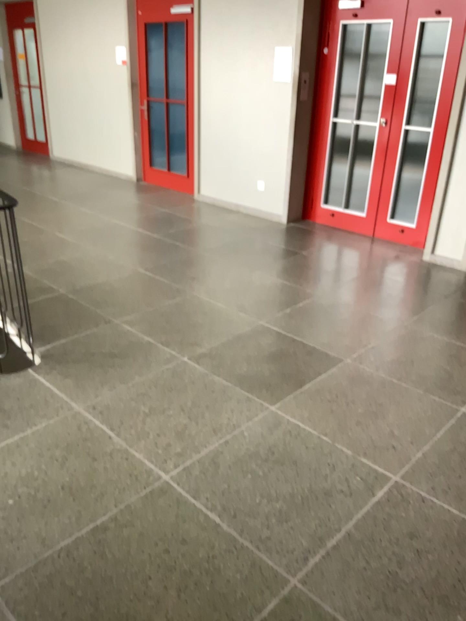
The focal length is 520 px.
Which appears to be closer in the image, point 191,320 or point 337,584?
point 337,584

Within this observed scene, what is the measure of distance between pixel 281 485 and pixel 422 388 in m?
1.11

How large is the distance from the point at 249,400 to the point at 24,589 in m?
1.33

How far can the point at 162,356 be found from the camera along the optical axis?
3039mm

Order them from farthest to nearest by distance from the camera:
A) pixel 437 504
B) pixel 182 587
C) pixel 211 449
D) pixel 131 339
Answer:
pixel 131 339, pixel 211 449, pixel 437 504, pixel 182 587

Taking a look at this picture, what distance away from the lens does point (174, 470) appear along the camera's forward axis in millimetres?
2207

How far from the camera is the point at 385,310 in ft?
12.2

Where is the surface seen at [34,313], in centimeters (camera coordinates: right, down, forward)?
(-132, 6, 349)

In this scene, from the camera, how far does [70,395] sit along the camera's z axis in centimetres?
267

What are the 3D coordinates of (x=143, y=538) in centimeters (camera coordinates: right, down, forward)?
(-32, 84, 188)

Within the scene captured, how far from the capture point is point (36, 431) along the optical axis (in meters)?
2.41

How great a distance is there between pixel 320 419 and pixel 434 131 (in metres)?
3.16

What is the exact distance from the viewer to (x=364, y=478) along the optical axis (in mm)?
2188

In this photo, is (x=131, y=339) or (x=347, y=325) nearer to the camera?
(x=131, y=339)

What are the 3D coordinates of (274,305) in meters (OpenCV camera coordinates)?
(0.30, 0.01, 3.72)

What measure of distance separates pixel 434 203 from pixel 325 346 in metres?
2.19

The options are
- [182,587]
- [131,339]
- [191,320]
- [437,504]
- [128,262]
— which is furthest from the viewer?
[128,262]

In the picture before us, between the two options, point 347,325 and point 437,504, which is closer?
point 437,504

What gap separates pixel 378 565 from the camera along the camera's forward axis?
70.7 inches

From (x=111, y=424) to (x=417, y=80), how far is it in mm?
4150

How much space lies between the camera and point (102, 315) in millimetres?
3484

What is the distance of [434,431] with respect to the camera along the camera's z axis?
248 centimetres

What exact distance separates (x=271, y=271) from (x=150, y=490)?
255cm
